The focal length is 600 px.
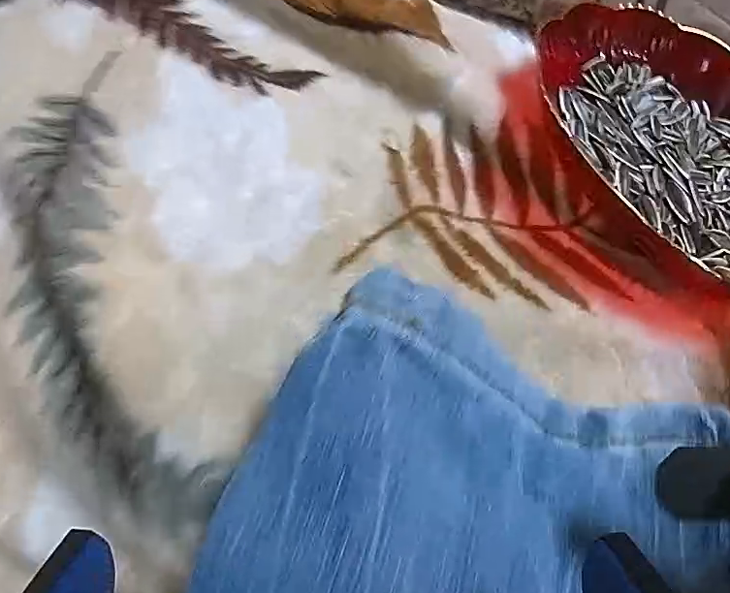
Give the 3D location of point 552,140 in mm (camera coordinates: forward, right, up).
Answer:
(260, 86, 74)

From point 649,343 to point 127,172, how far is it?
24.3 centimetres

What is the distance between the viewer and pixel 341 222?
9.95 inches

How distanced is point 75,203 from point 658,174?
0.286m

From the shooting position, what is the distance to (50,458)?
0.172m

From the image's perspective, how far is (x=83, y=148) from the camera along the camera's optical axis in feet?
0.849

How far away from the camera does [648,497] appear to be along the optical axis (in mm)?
166

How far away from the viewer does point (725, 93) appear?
1.019 feet

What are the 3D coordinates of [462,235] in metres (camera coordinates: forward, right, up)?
(0.254, 0.042, 0.026)

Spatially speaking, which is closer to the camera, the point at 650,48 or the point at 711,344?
the point at 711,344

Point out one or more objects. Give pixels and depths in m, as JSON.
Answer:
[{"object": "floral blanket", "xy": [153, 171], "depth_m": 0.257}]

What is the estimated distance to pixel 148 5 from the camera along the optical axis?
12.74 inches

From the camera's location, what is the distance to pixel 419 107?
0.943ft

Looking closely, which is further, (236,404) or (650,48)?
(650,48)

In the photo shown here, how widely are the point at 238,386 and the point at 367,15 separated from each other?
0.206 metres

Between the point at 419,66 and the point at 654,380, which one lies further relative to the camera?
the point at 419,66

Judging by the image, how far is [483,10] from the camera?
34.7 centimetres

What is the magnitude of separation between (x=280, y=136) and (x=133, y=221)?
0.266 feet
